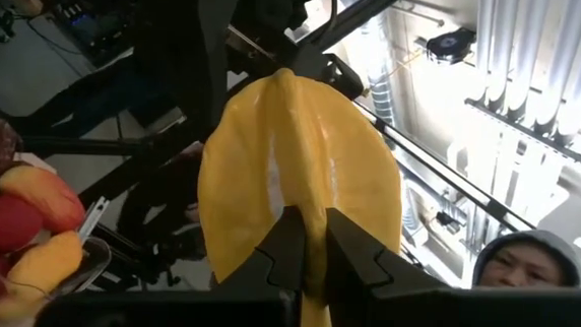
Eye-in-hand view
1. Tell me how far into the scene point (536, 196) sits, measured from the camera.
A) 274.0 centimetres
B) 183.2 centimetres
A
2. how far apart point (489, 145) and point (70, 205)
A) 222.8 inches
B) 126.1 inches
B
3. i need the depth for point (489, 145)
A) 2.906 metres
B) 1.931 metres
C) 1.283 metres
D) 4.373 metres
A
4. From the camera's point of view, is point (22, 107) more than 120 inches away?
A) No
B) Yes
A
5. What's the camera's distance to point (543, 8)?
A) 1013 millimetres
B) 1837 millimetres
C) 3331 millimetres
B
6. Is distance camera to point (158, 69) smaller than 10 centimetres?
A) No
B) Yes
A
